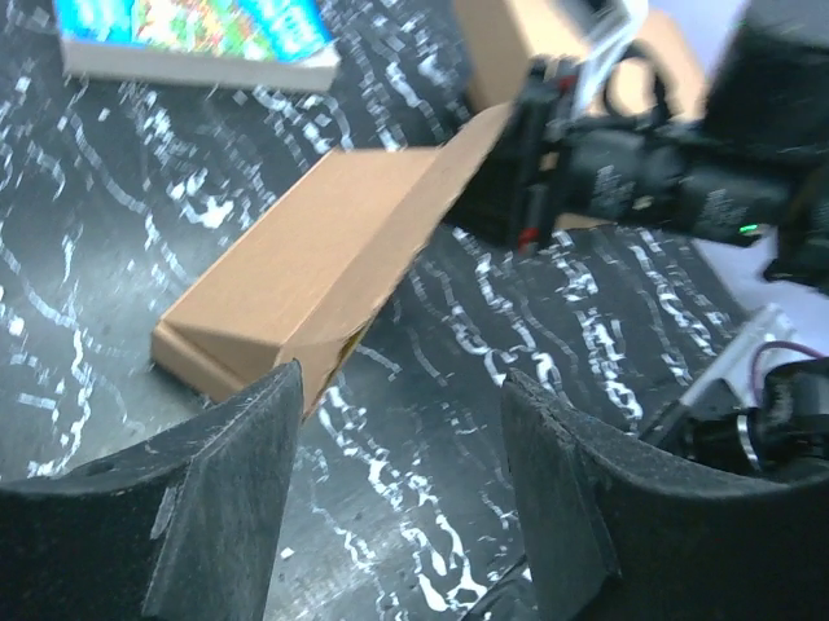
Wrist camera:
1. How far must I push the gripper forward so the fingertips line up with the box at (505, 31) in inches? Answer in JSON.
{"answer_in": 14.2}
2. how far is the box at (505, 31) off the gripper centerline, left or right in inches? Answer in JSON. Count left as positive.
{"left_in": -3.2}
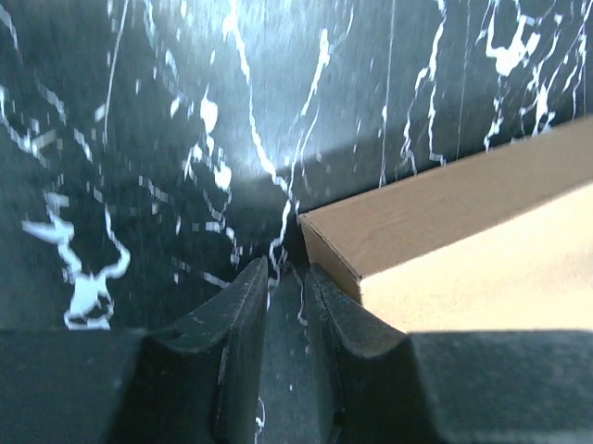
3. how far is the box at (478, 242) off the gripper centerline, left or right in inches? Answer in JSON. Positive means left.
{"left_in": -2.5}
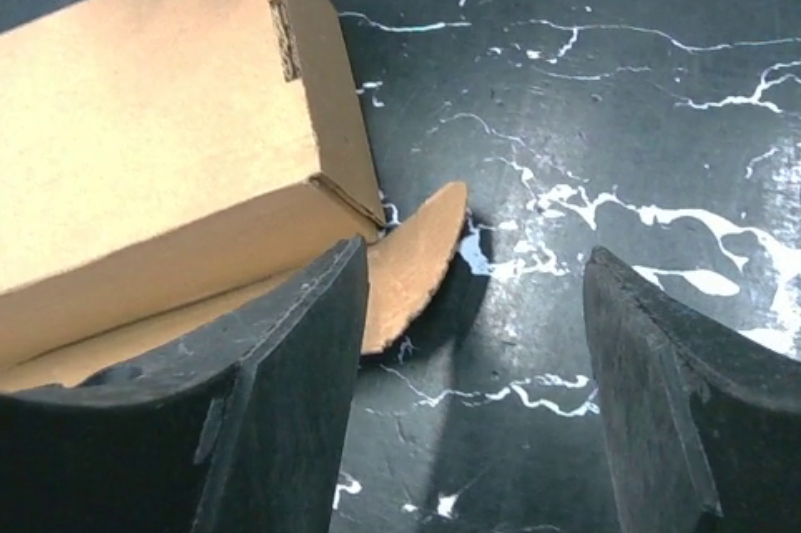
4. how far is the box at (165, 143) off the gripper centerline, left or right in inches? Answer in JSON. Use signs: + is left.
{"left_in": 3.4}
